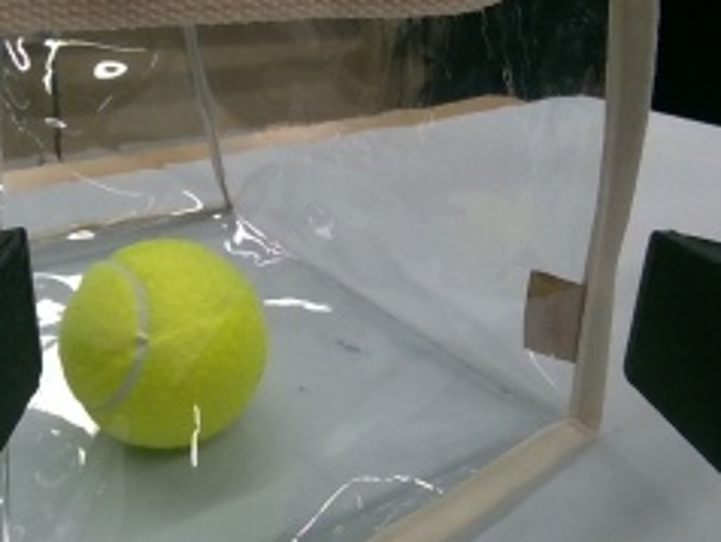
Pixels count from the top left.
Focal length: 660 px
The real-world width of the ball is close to seven centimetres.
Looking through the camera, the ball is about twenty centimetres away.
